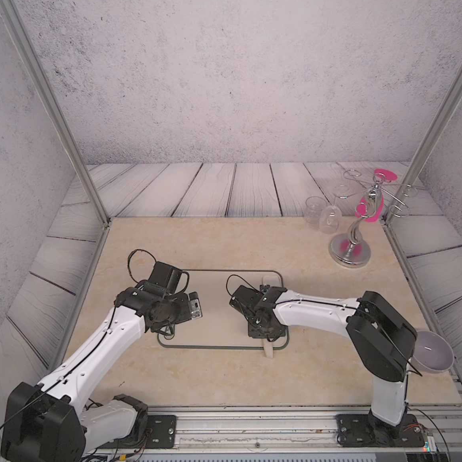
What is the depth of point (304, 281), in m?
1.04
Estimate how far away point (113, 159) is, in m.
1.07
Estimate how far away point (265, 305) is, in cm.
66.0
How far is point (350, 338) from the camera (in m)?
0.50
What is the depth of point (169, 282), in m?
0.66
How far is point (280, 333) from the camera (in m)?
0.81
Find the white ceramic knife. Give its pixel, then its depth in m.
(268, 347), 0.866 m
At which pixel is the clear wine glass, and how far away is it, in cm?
(330, 217), 103.7 cm
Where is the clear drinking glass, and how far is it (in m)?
(313, 204), 1.219 m
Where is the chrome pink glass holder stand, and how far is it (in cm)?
(345, 250), 111.8 cm
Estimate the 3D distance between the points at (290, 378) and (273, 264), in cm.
39.2
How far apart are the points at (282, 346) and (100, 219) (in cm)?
87.7
